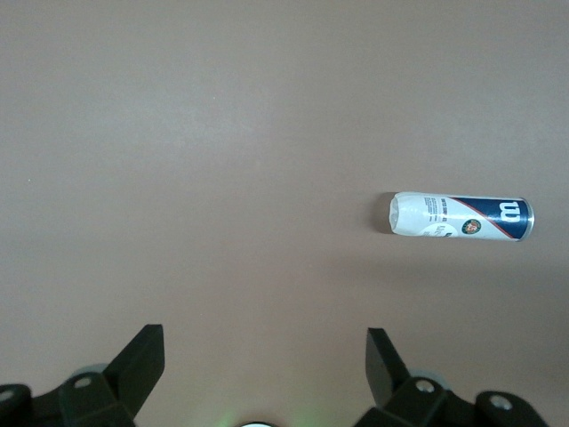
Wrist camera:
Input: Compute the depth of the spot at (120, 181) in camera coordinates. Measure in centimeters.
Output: approximately 63.5 cm
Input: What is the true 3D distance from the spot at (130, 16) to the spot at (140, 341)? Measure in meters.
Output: approximately 0.640 m
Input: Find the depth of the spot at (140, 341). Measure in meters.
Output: approximately 0.133 m
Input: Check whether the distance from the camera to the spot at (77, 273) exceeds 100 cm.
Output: no
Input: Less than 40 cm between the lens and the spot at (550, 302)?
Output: no
